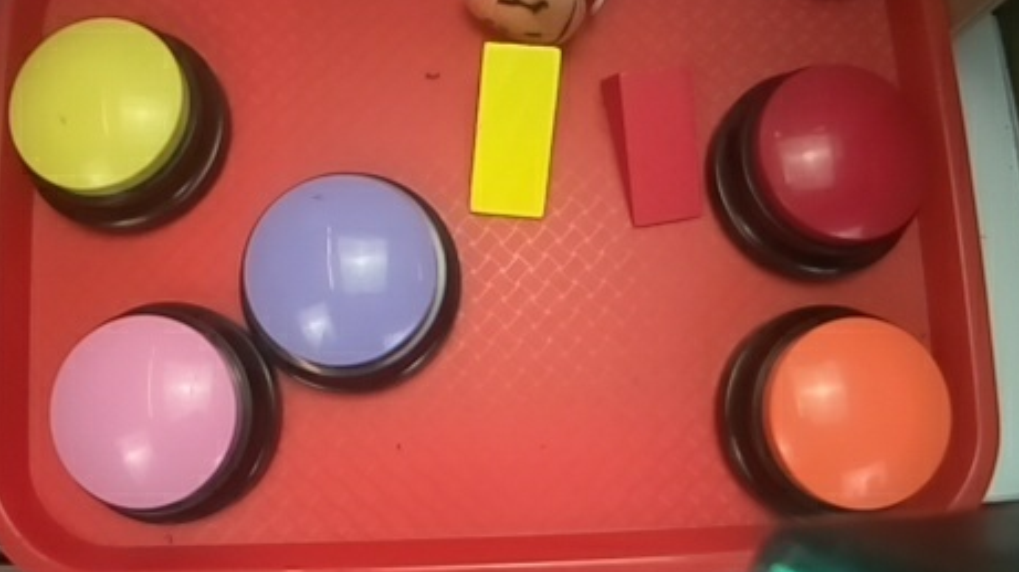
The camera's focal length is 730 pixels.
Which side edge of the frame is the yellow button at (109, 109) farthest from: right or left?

Right

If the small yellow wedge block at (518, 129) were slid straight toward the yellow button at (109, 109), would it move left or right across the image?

Left

